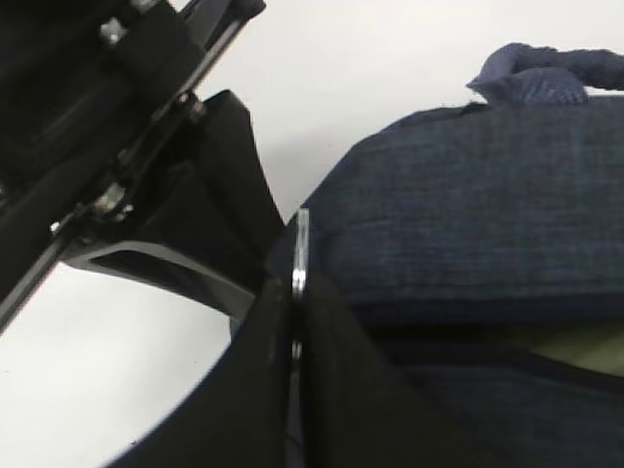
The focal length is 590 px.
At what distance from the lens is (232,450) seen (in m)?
0.067

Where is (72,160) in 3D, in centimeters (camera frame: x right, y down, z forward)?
(-6.1, -1.9, 14.9)

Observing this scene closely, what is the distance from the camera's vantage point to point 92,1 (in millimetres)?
142

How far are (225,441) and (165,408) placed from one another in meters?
0.244

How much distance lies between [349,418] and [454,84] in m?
0.383

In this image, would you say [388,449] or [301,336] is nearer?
[388,449]

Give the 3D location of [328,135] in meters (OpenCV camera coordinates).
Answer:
(0.011, -0.065, 0.385)

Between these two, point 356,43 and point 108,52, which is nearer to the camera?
point 108,52

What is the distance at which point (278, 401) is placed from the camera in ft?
0.257

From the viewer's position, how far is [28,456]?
0.279 meters

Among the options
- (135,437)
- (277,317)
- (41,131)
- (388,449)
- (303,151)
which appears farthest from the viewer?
(303,151)

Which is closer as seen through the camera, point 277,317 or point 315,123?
point 277,317

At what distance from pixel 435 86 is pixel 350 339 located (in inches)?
14.00

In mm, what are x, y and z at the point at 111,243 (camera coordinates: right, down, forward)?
(-57, 3, 168)

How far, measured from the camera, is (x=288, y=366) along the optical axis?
0.093 meters

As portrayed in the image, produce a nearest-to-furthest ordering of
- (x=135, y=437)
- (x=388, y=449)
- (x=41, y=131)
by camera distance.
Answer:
(x=388, y=449)
(x=41, y=131)
(x=135, y=437)

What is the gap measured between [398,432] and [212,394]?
25 millimetres

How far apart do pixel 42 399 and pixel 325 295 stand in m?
0.237

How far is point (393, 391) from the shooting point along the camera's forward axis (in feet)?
0.262

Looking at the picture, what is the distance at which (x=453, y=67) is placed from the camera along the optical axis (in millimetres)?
428

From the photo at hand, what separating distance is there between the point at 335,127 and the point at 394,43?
0.095 meters

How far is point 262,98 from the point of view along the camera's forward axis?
39.2 centimetres

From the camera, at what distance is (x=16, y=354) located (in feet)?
0.981
